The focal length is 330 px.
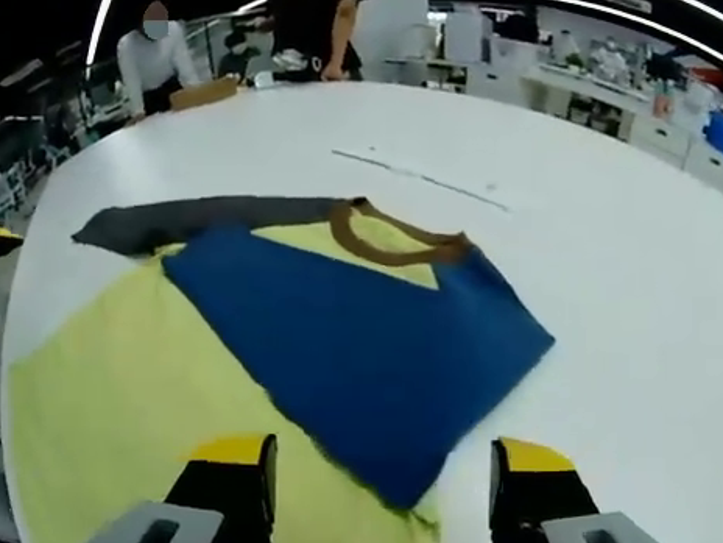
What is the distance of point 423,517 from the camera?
4.92 inches

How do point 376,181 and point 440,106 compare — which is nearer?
point 376,181

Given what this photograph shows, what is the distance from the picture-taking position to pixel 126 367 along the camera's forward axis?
0.202 meters

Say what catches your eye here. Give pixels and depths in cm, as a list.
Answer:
- brown collar (391,237): 29.8 cm

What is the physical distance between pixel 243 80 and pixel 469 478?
6.093ft

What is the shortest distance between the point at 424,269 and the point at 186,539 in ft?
0.791

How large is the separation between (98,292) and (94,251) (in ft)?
0.379

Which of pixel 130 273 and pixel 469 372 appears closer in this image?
pixel 469 372

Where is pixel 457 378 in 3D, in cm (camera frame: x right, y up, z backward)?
(5.6, -6.3, -18.3)

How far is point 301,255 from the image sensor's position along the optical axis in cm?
28.4

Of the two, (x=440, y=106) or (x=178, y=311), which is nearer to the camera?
(x=178, y=311)

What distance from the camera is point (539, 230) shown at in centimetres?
30.6

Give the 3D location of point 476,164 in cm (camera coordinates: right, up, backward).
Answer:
(16.1, 15.4, -43.5)

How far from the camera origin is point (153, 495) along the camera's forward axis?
0.430 feet

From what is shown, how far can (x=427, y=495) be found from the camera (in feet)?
0.438

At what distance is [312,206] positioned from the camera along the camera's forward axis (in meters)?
0.356

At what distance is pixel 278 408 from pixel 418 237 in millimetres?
189

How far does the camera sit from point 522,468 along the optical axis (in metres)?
0.073
